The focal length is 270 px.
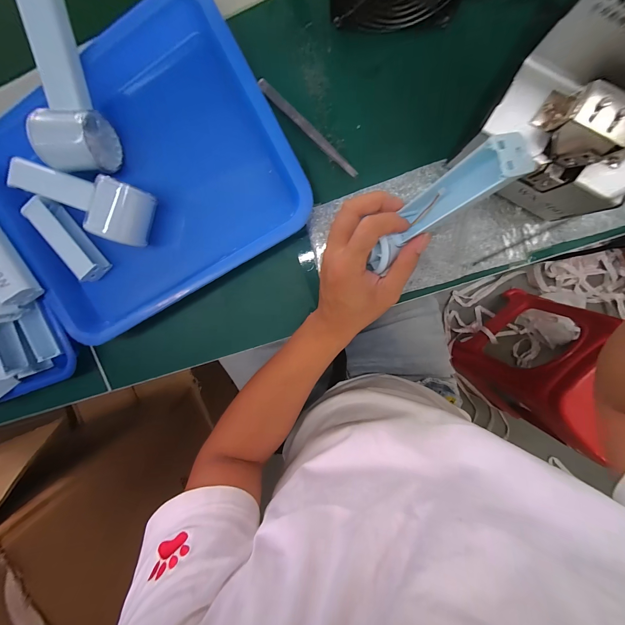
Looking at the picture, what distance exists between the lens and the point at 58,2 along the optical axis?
0.248 metres

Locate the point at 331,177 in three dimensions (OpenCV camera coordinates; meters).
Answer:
(0.021, -0.151, 0.301)

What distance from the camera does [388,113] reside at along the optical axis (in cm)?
28.4

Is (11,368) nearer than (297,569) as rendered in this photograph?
No

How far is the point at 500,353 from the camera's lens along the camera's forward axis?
3.350ft

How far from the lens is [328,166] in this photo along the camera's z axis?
0.299m

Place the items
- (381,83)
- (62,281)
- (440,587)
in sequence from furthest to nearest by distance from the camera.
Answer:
(62,281)
(381,83)
(440,587)

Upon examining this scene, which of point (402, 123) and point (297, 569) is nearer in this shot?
point (297, 569)

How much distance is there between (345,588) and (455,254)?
0.980 ft

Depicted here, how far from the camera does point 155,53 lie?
0.284 m

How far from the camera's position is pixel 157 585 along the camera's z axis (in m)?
0.208

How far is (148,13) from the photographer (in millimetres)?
265

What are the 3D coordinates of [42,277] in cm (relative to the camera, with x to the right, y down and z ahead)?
(-31.2, -4.0, 31.2)

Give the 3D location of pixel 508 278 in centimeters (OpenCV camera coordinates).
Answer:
(70.8, -12.1, 97.4)

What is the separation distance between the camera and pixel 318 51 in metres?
0.284

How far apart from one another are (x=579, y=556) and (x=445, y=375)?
0.334 meters

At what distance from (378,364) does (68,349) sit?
442 mm

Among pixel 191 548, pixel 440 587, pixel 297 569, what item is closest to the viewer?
pixel 440 587

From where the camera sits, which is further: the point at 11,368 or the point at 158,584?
the point at 11,368

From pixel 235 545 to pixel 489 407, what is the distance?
1.104m

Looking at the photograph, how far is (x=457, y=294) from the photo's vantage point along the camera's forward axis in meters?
0.995

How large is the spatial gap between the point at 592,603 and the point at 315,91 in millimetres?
444

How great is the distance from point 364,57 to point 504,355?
1079 mm
